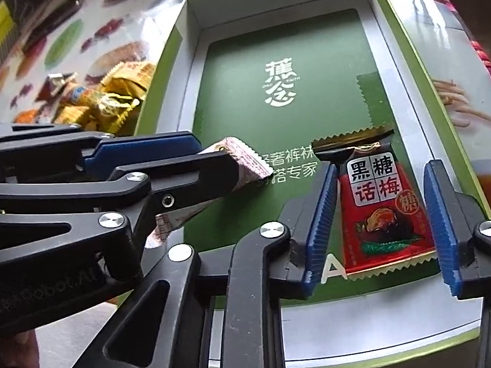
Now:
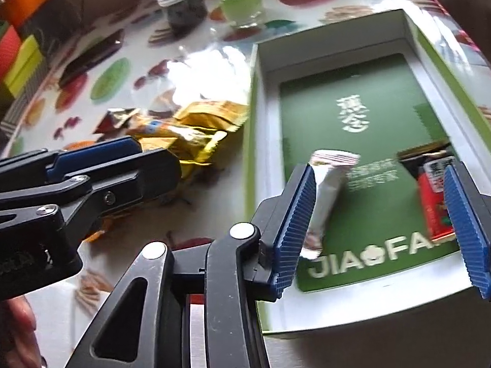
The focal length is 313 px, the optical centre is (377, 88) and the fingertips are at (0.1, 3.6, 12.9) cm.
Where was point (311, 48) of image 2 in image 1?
[249, 2]
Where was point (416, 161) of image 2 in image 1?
[337, 156]
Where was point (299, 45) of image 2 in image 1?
out of view
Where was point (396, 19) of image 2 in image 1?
out of view
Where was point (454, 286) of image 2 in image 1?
[371, 333]
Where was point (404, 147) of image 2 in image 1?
[331, 132]
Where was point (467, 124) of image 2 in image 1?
[421, 105]
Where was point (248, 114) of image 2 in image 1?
[153, 78]
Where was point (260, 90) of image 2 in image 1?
[182, 50]
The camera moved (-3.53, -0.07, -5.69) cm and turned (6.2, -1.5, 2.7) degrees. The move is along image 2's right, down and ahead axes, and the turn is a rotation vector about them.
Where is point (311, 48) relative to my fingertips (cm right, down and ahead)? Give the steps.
Same point in image 1: (249, 2)
Lens distortion: too large to triangulate
Estimated depth ≈ 29.5 cm
Right of the camera ≈ -6.4 cm
Down from the camera ≈ -3.8 cm
From the fingertips = (right, down, depth) − fingertips = (-6.4, -3.8, 29.5) − (0.1, 3.6, 12.9) = (-6.5, -7.4, 16.6) cm
Between the fingers? no
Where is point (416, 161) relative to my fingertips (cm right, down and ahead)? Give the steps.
Same point in image 1: (337, 156)
Lens distortion: small
Corrected for the turn = (337, 156) rotated by (-6.2, 1.5, -2.7) degrees = (348, 194)
Parallax in x = 348 − 416 = -68 px
Pixels from centre = 348 − 377 = -29 px
Depth = (focal length × move right − pixels from centre × move ahead) / parallax = (313 × (-3.53) − (-29) × (-5.69)) / (-68) = (-1104.89 − 165.01) / (-68) = -1269.9 / (-68) = 18.7 cm
Right of the camera = (x − centre x) × depth / focal length = (416 − 377) × 18.7 / 313 = 2.3 cm
Down from the camera = (y − centre y) × depth / focal length = (161 − 88) × 18.7 / 313 = 4.4 cm
From the fingertips = (right, down, depth) − fingertips = (2.3, 4.4, 18.7) − (0.1, 3.6, 12.9) = (2.2, 0.8, 5.8) cm
Between the fingers? no
